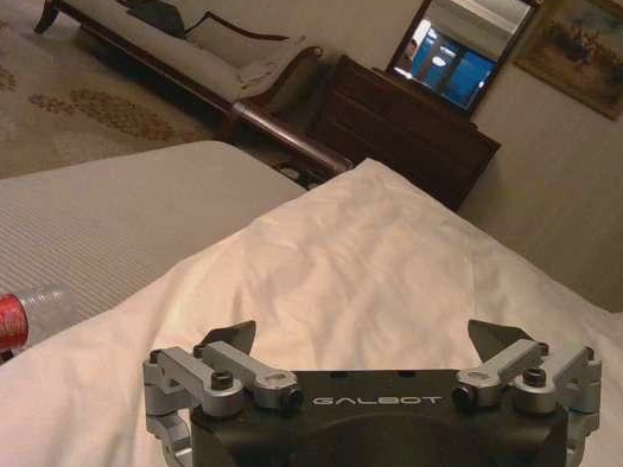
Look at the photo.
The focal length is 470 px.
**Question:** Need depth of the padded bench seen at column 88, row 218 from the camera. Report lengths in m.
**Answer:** 0.87m

